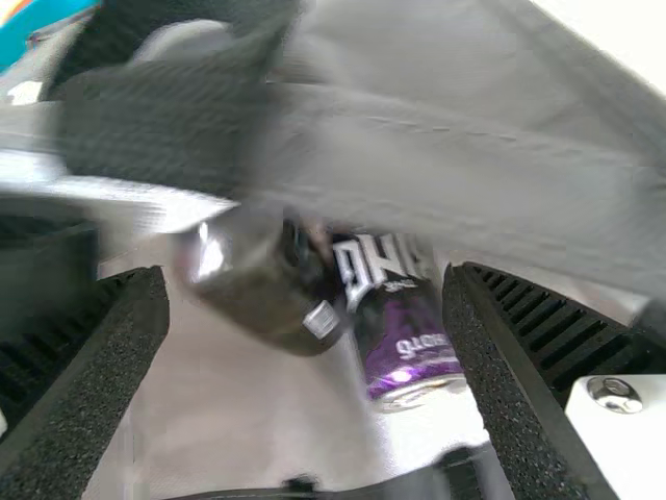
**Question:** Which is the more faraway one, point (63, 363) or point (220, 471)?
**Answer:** Point (220, 471).

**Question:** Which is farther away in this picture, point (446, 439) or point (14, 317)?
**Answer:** Point (446, 439).

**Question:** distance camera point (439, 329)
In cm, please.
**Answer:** Around 22.2 centimetres.

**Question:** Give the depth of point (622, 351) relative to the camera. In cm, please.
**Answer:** Around 7.4 centimetres.

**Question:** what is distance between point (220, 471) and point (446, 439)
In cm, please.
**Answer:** Around 15.7 centimetres.

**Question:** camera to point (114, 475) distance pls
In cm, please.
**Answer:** Around 30.8 centimetres.

